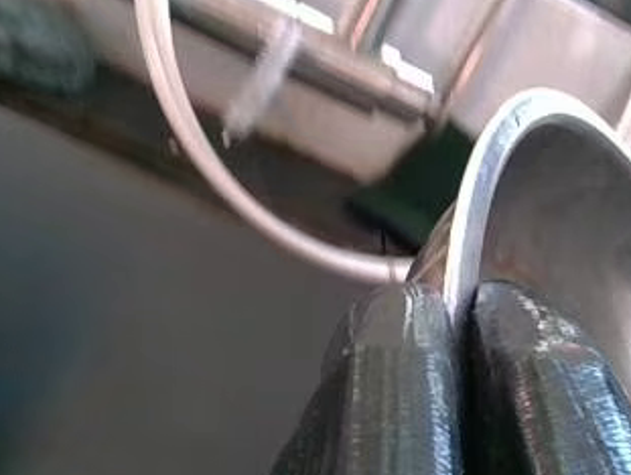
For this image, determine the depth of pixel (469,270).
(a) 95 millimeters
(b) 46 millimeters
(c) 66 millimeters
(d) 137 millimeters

a

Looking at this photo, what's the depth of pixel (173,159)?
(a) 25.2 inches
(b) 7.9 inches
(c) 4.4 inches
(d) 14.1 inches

d

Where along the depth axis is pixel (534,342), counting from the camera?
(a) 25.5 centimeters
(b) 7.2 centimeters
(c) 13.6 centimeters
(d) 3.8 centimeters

b

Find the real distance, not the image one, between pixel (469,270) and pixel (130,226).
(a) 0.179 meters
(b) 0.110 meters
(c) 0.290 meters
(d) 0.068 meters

c

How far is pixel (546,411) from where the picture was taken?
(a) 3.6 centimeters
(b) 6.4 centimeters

b

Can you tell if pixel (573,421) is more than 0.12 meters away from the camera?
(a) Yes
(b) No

b

